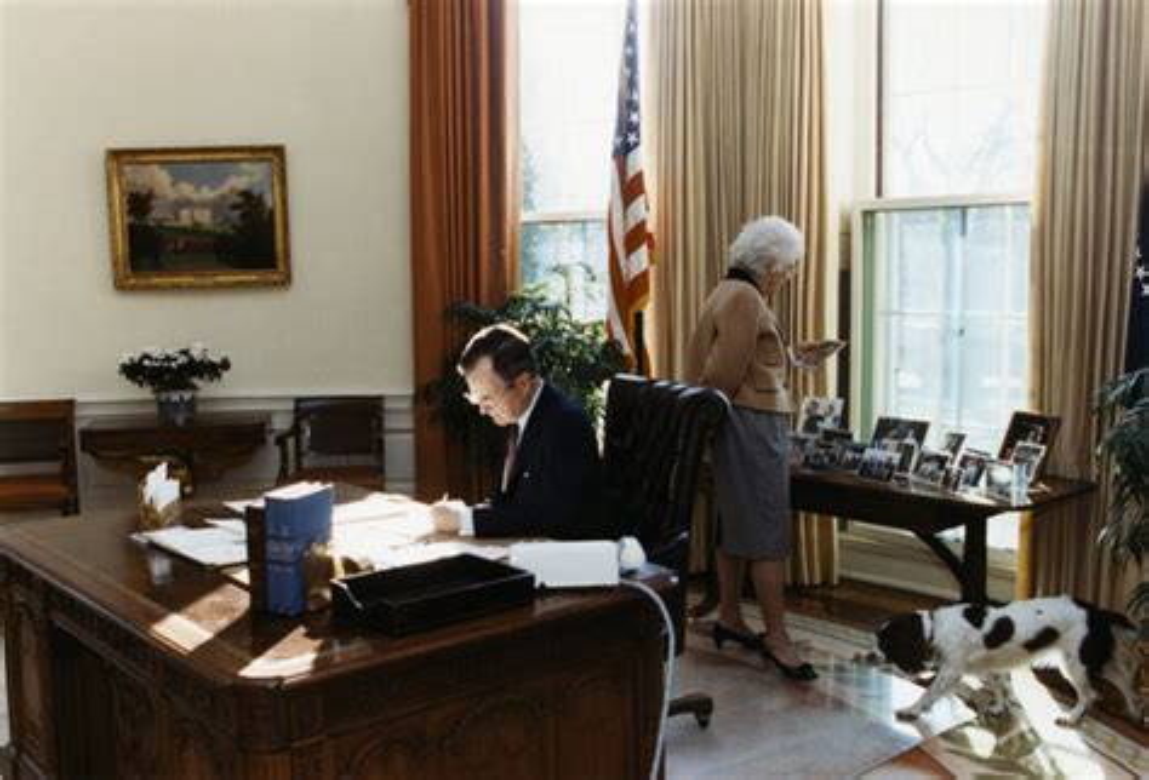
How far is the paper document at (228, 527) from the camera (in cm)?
316.5
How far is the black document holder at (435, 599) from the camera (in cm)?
229.9
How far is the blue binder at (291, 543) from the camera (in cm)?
231.4
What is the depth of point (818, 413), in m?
5.043
